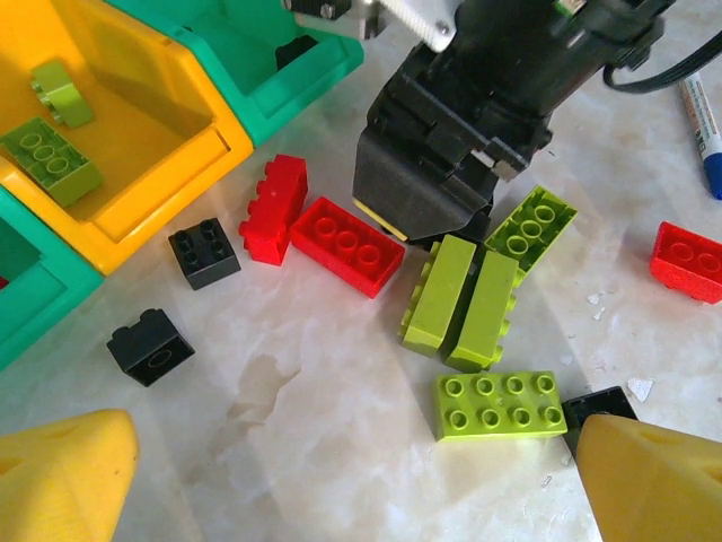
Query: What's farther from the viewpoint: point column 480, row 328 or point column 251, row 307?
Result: Point column 251, row 307
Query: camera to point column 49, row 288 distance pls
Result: 22.7 cm
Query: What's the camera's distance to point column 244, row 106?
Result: 27.8 cm
